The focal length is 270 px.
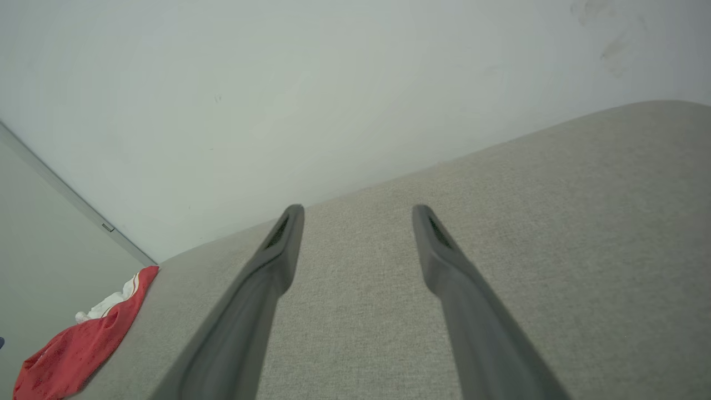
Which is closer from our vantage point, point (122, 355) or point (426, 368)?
point (426, 368)

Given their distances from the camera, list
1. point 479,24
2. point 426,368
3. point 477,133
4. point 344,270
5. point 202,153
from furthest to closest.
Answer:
1. point 202,153
2. point 477,133
3. point 479,24
4. point 344,270
5. point 426,368

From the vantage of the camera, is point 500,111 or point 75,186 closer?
point 500,111

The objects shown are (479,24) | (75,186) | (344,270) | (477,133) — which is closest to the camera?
(344,270)

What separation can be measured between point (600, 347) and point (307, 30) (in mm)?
598

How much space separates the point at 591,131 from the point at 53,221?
1290 mm

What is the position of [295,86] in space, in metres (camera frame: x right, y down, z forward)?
(-0.124, -0.234, 0.575)

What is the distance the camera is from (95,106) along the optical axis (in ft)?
2.16

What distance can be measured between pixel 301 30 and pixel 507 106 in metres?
0.43

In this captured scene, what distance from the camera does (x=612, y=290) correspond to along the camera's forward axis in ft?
0.60

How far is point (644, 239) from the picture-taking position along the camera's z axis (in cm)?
20.1

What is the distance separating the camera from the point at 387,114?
0.58m

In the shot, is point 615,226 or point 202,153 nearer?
point 615,226

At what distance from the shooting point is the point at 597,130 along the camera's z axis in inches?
13.35

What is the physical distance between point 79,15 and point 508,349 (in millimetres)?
898

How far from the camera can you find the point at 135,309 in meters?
0.48

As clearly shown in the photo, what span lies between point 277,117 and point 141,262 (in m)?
0.79

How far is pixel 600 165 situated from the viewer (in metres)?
0.28

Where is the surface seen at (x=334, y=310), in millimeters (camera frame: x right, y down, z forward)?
(-21, 116, 278)

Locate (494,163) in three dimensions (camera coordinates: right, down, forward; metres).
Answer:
(0.194, -0.046, 0.372)

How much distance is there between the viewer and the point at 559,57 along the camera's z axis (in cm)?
48.4

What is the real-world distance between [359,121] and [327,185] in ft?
0.61

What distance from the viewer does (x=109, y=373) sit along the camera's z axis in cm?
36.4
